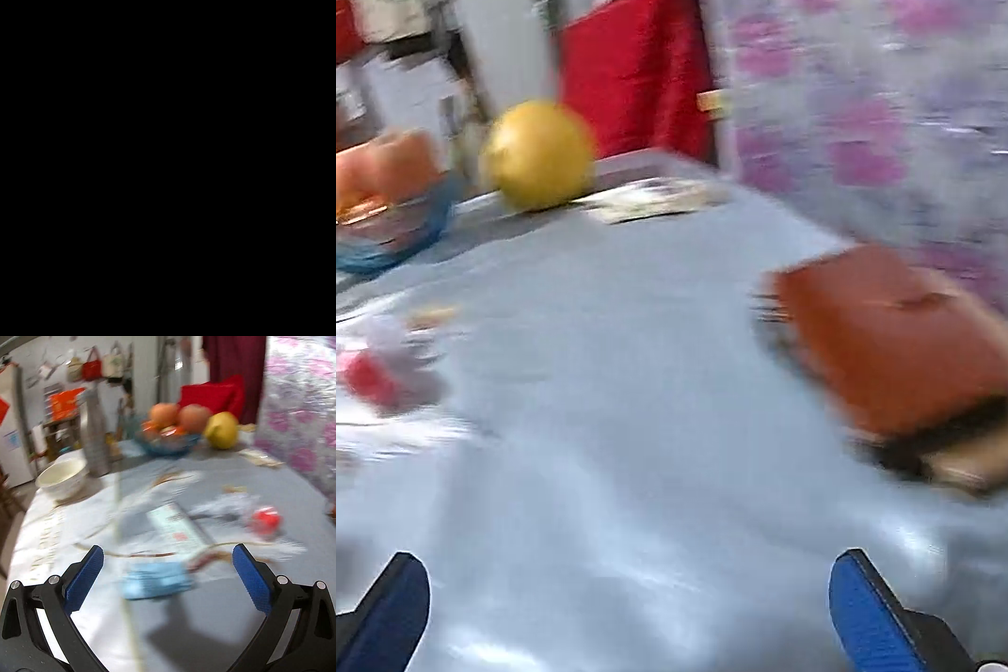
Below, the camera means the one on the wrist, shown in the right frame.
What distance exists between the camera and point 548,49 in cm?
236.1

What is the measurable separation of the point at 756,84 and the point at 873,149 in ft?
0.700

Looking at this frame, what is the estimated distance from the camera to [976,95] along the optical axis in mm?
401

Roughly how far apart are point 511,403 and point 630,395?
7.5cm

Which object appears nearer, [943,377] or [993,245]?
[943,377]

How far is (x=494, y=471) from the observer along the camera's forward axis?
28.1 cm

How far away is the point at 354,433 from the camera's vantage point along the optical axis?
34.4 centimetres

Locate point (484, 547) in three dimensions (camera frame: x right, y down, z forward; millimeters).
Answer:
(-83, 93, 237)

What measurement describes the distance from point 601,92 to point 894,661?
3.755ft

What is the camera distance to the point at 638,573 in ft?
0.694

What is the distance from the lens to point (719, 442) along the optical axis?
270 millimetres

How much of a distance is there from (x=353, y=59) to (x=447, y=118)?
0.561 metres

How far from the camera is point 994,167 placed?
16.28 inches

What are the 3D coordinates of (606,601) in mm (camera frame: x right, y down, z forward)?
(-24, 100, 202)

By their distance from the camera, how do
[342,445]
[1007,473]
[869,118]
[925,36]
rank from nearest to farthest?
1. [1007,473]
2. [342,445]
3. [925,36]
4. [869,118]

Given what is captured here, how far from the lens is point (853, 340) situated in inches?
10.10

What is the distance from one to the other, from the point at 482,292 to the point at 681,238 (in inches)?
7.18

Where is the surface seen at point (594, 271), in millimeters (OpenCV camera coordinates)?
(-64, -54, 477)

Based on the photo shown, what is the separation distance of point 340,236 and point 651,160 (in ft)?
1.408

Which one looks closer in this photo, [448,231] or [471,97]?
[448,231]

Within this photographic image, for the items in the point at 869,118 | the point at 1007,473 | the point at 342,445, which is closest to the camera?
the point at 1007,473

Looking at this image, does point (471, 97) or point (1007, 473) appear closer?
point (1007, 473)

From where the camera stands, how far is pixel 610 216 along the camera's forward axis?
0.590m
